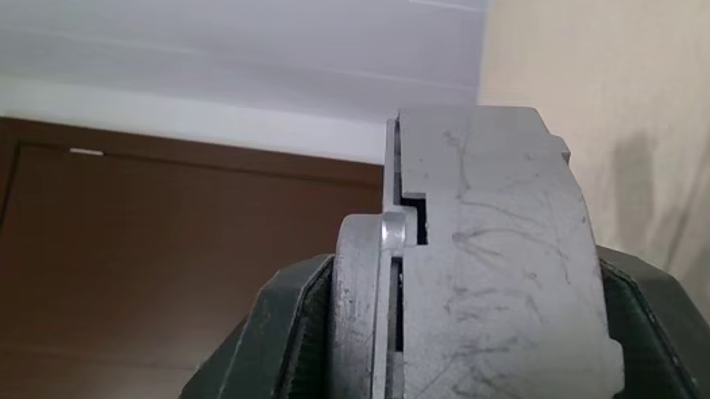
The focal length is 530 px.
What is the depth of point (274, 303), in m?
0.074
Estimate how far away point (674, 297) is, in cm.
7.5
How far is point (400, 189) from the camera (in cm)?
8.6
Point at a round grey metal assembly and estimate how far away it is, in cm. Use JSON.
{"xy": [477, 364], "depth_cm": 6.7}
